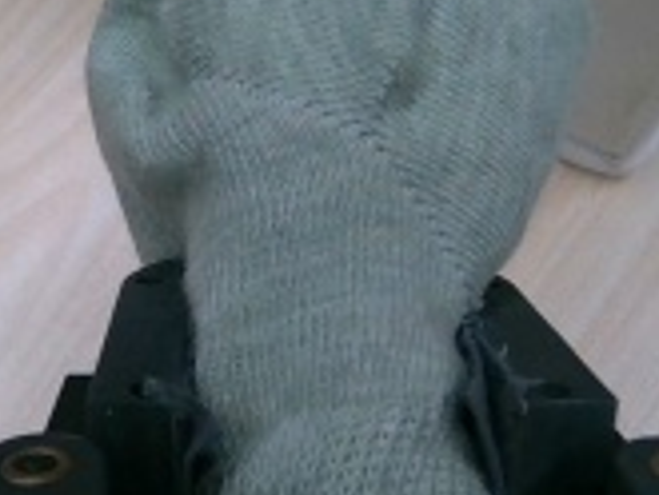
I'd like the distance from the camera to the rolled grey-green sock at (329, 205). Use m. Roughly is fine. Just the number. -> 0.09
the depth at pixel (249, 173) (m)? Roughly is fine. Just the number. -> 0.10
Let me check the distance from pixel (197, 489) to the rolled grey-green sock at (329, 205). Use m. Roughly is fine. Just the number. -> 0.03
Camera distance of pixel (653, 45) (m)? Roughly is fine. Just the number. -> 0.18
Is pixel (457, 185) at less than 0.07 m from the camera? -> no
